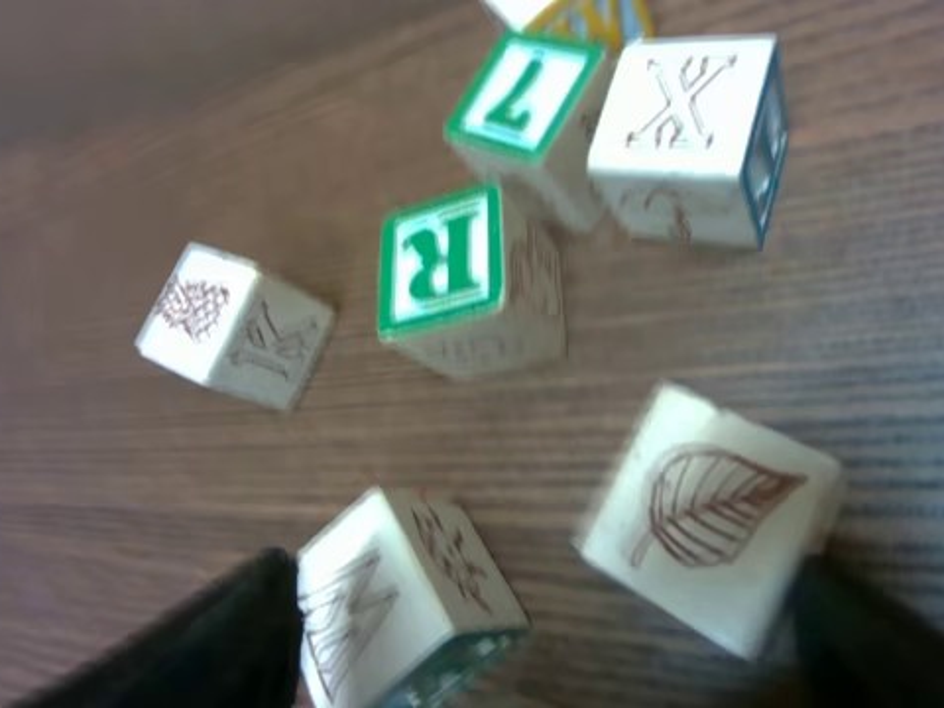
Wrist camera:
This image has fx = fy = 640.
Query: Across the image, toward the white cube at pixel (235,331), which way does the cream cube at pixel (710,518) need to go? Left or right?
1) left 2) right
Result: 1)
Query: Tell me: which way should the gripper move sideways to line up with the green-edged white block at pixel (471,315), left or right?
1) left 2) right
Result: 1)
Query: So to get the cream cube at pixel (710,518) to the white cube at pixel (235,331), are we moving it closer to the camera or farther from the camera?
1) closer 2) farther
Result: 2)
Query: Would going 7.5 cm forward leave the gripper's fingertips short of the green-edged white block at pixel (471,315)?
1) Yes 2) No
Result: 2)
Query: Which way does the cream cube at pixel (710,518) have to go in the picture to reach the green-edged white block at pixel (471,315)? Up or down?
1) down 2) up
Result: 2)
